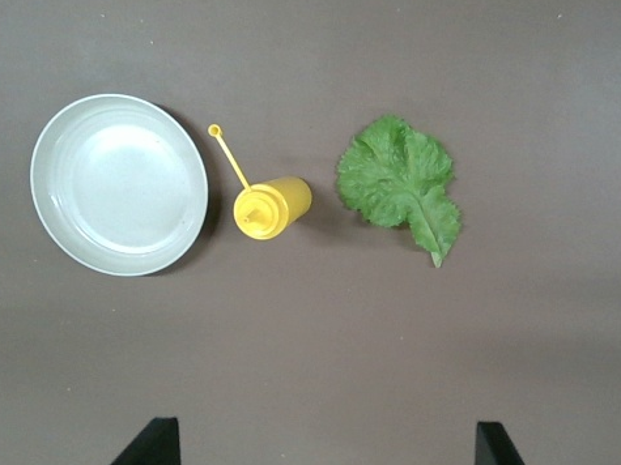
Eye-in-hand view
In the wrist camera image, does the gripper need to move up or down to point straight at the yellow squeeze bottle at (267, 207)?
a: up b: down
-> a: up
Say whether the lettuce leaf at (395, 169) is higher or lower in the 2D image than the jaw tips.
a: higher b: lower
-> a: higher
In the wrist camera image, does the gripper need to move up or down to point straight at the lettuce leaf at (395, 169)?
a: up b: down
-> a: up
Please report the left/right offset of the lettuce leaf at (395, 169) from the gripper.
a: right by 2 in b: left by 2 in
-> a: right by 2 in
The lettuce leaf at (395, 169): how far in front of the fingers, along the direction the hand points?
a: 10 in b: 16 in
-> b: 16 in
